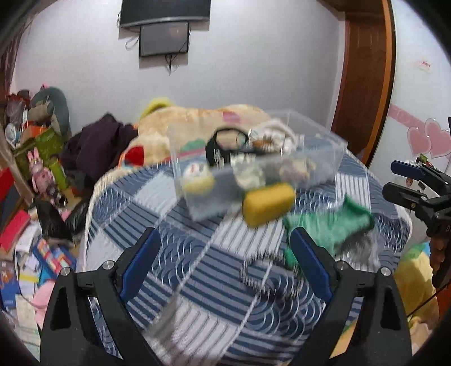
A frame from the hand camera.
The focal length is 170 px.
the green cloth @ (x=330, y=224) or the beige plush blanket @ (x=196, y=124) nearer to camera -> the green cloth
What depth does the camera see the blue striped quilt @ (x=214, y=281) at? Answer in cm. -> approximately 15.8 cm
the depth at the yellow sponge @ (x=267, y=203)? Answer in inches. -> approximately 7.6 in
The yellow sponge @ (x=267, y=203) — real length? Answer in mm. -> approximately 71 mm
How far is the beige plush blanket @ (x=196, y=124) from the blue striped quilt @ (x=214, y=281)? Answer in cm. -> approximately 24.7 cm
